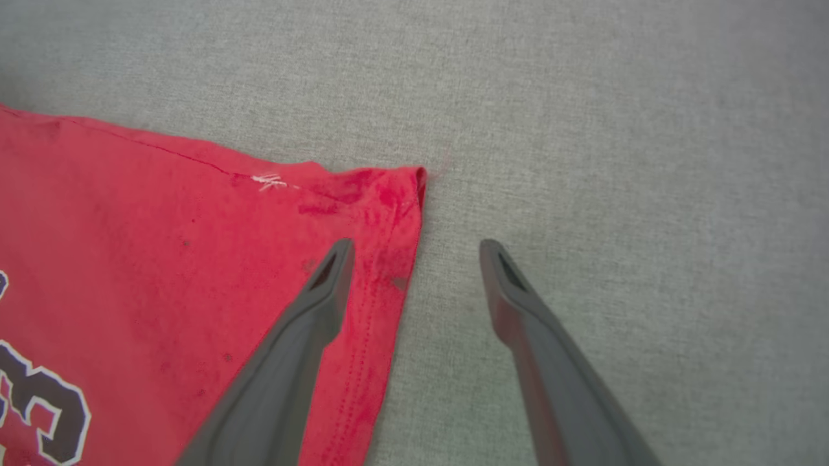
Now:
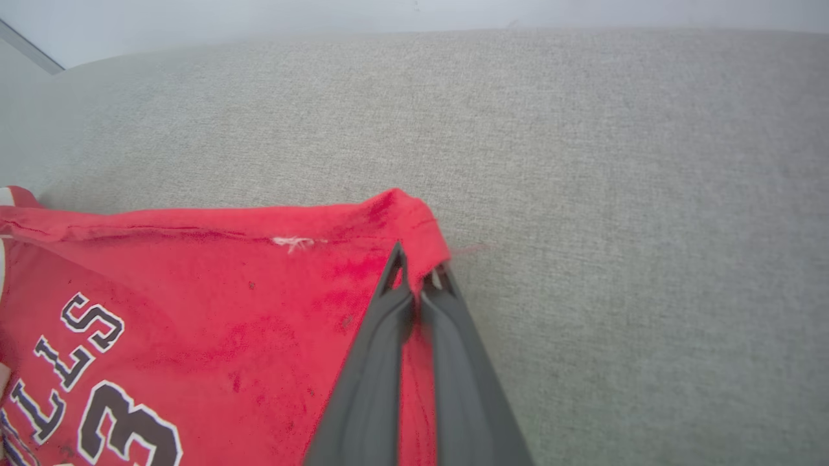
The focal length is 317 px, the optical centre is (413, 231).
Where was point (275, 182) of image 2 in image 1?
[168, 105]
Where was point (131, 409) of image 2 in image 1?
[29, 372]
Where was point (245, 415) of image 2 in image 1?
[155, 366]
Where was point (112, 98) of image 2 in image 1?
out of view
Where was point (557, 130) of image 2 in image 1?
[495, 46]
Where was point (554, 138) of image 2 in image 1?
[491, 55]
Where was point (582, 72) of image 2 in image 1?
out of view
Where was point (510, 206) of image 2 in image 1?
[437, 134]
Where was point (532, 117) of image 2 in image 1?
[469, 29]
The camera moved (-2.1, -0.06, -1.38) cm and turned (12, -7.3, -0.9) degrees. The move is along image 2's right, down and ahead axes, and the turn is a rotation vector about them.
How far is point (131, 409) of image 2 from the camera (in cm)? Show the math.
Same point in image 1: (29, 372)
Lens distortion: too large to triangulate
Estimated depth ≈ 17.5 cm
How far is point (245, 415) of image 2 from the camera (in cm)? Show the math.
Same point in image 1: (155, 366)
Lens distortion: too large to triangulate
Estimated depth ≈ 16.0 cm
